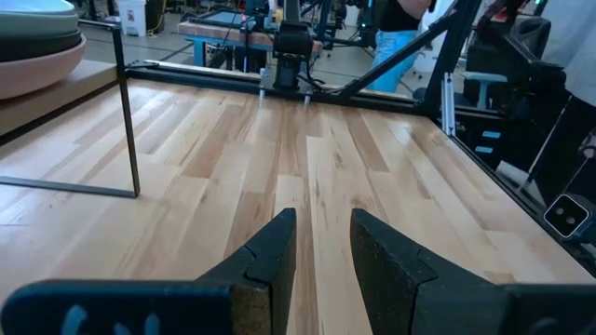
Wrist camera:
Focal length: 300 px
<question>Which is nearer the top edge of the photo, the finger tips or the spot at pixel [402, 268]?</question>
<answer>the finger tips</answer>
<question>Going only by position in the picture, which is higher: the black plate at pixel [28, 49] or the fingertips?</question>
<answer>the black plate at pixel [28, 49]</answer>
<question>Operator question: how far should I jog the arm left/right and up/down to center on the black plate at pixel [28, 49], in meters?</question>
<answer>0.162 m to the left; 0.062 m up</answer>
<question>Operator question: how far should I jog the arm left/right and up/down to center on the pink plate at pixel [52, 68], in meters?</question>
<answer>0.164 m to the left; 0.052 m up</answer>
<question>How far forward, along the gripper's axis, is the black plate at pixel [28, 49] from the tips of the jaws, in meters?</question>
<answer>0.082 m</answer>
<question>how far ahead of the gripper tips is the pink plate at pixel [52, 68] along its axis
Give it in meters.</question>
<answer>0.098 m</answer>
